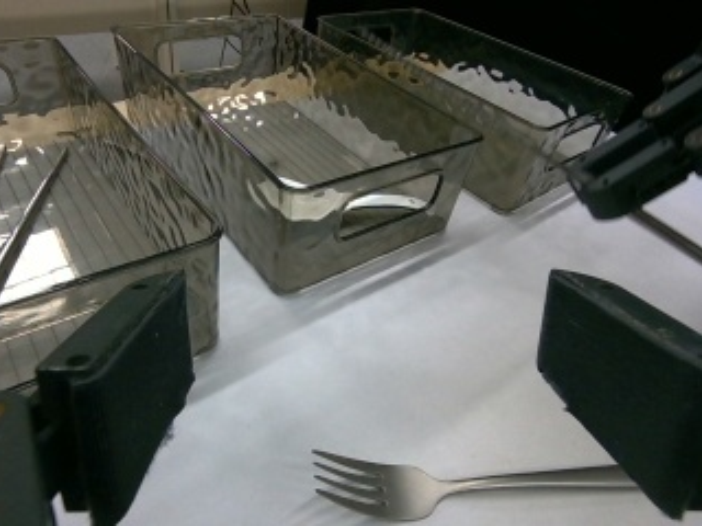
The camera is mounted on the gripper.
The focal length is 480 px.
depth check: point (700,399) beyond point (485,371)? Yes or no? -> No
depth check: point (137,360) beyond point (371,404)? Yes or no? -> No
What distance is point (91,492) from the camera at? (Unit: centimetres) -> Point (91,492) sits about 6.6 cm away.
